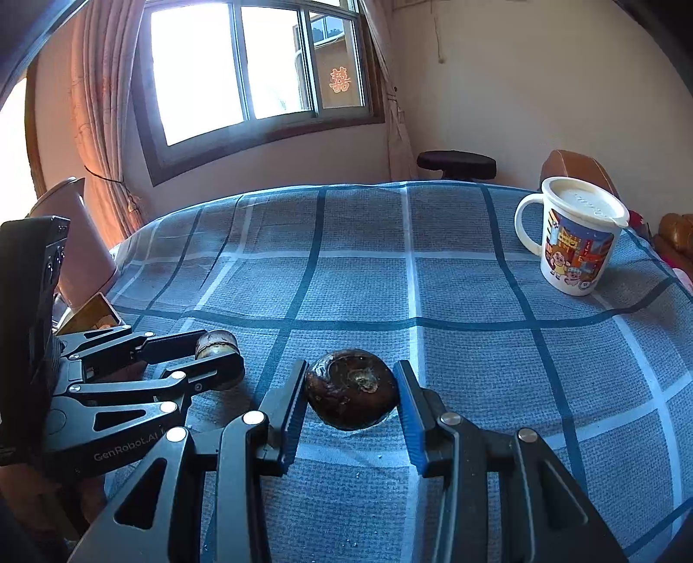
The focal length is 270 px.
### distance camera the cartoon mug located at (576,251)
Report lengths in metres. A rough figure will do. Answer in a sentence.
The estimated depth of the cartoon mug located at (576,251) from the camera is 0.17 metres.

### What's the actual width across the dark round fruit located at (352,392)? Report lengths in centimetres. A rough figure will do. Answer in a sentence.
A grasp on the dark round fruit located at (352,392) requires a jaw opening of about 4 centimetres.

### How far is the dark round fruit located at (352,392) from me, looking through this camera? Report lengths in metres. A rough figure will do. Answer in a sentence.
From the lens, the dark round fruit located at (352,392) is about 0.10 metres away.

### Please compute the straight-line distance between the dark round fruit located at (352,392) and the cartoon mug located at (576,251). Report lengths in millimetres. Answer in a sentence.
In the real scene, the dark round fruit located at (352,392) and the cartoon mug located at (576,251) are separated by 229 millimetres, point to point.

